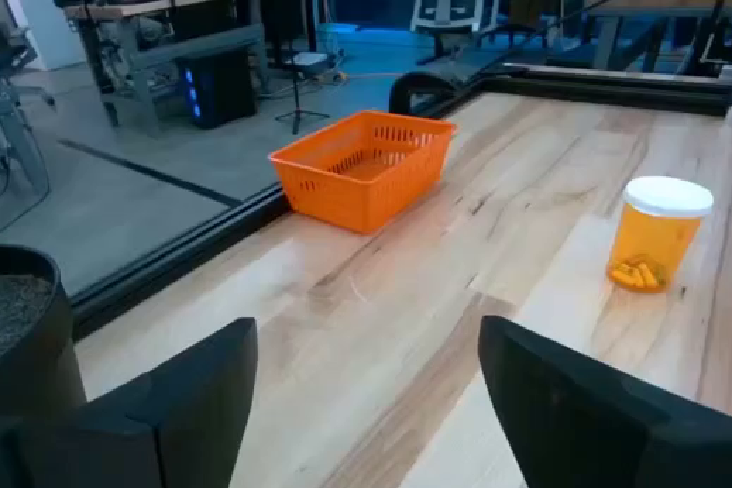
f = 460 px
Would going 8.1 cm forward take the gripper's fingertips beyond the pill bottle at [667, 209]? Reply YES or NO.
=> NO
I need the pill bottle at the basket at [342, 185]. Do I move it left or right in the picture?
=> left
